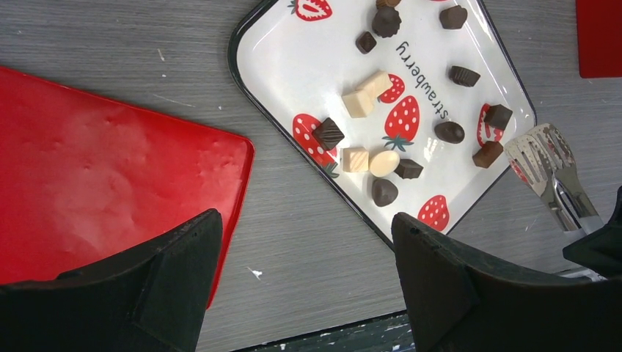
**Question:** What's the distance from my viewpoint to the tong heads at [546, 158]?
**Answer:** 36.0 cm

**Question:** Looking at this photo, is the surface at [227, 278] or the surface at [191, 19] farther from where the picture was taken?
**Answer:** the surface at [227, 278]

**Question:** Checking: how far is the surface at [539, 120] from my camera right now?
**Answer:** 44.8 cm

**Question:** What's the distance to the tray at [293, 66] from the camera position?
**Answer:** 31.6 cm

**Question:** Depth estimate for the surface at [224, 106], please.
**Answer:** 30.9 cm

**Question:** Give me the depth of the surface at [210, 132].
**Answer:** 30.8 cm

